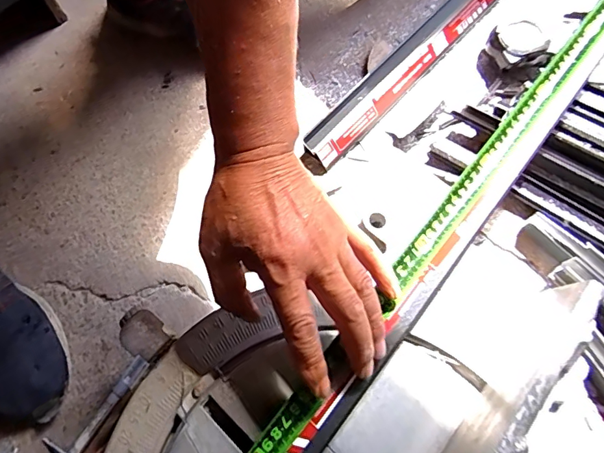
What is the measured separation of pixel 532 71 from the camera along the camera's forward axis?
601 millimetres

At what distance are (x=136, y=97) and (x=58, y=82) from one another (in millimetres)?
119

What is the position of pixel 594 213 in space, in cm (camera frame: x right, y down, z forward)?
(29.1, -1.8, 50.2)

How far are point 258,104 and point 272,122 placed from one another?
0.056 ft

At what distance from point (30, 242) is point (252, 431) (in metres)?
0.334

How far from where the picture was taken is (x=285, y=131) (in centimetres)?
31.8

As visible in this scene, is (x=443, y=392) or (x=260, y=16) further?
(x=443, y=392)

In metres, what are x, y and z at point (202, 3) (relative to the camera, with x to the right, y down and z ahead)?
(-0.066, -0.148, 0.275)

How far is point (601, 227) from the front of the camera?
0.493 m

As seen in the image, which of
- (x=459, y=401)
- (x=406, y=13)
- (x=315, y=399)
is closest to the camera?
(x=315, y=399)

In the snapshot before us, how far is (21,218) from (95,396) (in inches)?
8.71

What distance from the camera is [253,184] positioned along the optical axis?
1.012ft

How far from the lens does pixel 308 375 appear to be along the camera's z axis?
1.030ft

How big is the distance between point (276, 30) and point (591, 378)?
0.408m

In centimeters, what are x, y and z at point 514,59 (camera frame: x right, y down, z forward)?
(25.7, -20.7, 56.6)

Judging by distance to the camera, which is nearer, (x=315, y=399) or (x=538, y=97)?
(x=315, y=399)

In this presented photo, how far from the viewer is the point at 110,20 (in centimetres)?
58.4

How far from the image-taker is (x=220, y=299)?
337mm

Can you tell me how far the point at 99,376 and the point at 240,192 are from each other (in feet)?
0.918

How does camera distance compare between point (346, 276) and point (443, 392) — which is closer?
point (346, 276)

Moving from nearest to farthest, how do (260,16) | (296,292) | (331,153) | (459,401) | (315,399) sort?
(260,16)
(296,292)
(315,399)
(459,401)
(331,153)

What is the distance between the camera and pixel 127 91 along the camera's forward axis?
0.561 metres

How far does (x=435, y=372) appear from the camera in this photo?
1.255 ft
